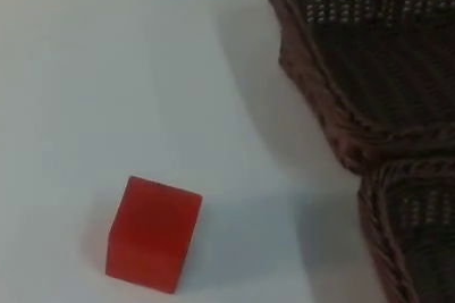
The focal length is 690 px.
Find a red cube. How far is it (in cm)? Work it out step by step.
Pixel: (151, 232)
Endpoints: (136, 282), (164, 185)
Size in the image = sqrt((164 - 136)**2 + (282 - 185)**2) = 101 px
Real size ~ 6.6 cm
Distance from the camera = focal length * real size / size in the image = 690 * 6.6 / 101 = 45.1 cm
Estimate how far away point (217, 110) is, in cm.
55.2
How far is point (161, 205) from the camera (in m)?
0.437
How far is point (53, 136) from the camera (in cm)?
52.4
